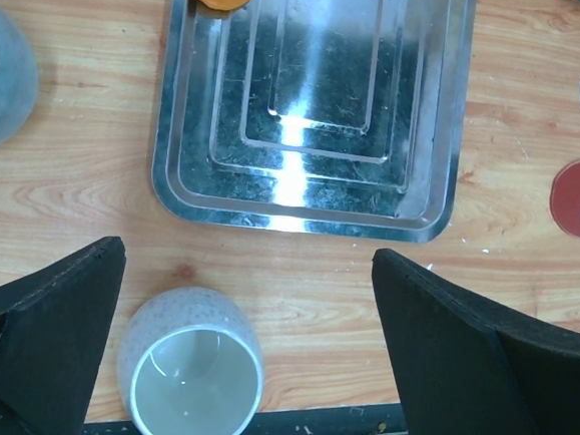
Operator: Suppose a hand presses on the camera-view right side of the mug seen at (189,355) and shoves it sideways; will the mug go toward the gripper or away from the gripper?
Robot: away from the gripper
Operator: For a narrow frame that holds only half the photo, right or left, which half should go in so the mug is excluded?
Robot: right
